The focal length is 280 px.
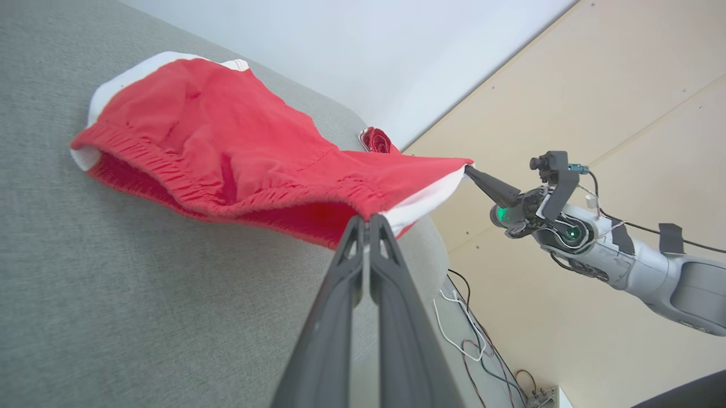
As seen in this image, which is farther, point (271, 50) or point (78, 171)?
point (271, 50)

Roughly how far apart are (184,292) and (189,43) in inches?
12.59

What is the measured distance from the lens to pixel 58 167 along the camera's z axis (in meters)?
0.152

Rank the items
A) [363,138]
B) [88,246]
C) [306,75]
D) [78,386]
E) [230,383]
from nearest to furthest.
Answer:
[78,386] < [88,246] < [230,383] < [363,138] < [306,75]

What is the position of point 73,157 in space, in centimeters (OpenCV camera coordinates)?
(-17.7, -2.3, 16.1)

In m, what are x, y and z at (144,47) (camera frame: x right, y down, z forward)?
(-0.216, -0.147, 0.265)

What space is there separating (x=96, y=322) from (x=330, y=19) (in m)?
0.818

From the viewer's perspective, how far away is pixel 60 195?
0.482 ft

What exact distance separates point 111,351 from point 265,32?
74.8cm

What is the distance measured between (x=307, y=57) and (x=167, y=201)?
76.0 centimetres

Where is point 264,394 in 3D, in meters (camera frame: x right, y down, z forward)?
(-0.067, 0.138, 0.186)

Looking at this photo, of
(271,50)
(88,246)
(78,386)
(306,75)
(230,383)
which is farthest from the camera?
(306,75)

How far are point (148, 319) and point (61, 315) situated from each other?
4.1 cm

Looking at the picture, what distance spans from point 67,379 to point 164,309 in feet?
0.175

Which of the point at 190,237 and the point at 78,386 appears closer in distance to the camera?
the point at 78,386

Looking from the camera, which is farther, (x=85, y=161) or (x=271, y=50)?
(x=271, y=50)

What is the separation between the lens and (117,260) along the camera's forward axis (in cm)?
15.7

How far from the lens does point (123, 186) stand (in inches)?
6.81

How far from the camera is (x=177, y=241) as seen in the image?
190mm

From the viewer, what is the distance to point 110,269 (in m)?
0.152

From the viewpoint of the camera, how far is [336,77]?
0.947m

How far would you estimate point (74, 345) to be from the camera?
0.414 feet

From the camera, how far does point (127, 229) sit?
16.8 centimetres
